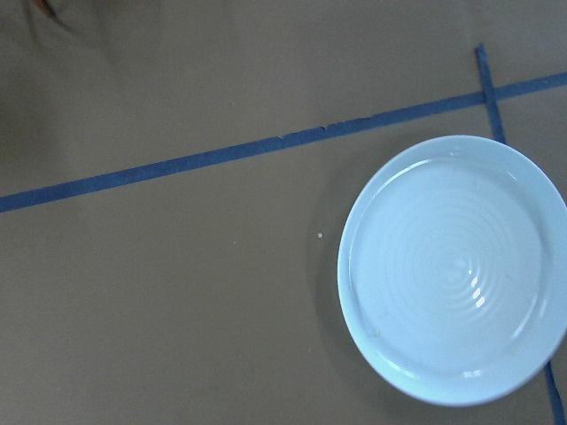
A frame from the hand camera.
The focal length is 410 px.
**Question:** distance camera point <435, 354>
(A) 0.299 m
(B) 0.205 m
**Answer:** (A) 0.299 m

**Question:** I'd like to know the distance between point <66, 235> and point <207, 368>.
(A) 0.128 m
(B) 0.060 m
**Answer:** (A) 0.128 m

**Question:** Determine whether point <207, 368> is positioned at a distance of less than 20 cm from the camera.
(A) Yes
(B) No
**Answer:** (B) No

